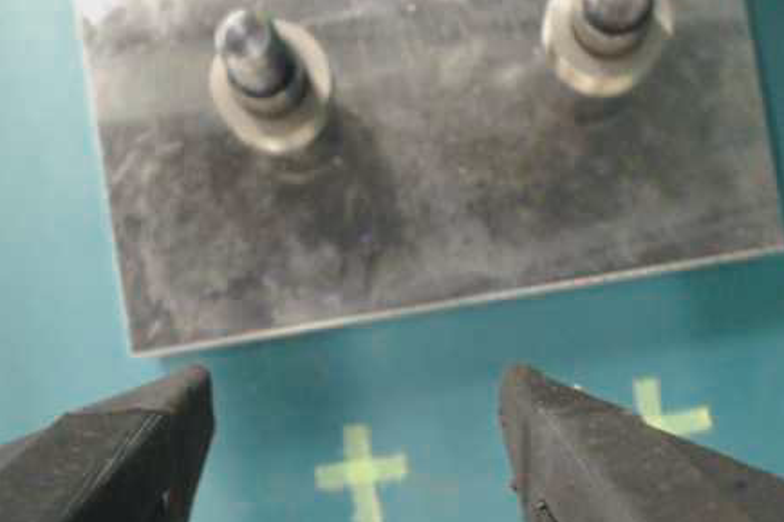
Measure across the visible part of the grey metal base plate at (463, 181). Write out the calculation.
Real span: about 14.6 cm
Opposite edges: (102, 142), (751, 36)
Span in pixels = sqrt((751 - 102)^2 + (142 - 36)^2) = 658 px
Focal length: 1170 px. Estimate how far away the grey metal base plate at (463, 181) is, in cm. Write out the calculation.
Distance from the camera = focal length * real span / span in pixels = 1170 * 14.6 / 658 = 26.0 cm
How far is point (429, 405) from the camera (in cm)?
28.6
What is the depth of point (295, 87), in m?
0.23
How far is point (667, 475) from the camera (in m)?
0.11
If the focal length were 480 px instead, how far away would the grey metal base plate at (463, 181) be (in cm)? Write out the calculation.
Distance from the camera = focal length * real span / span in pixels = 480 * 14.6 / 658 = 10.7 cm
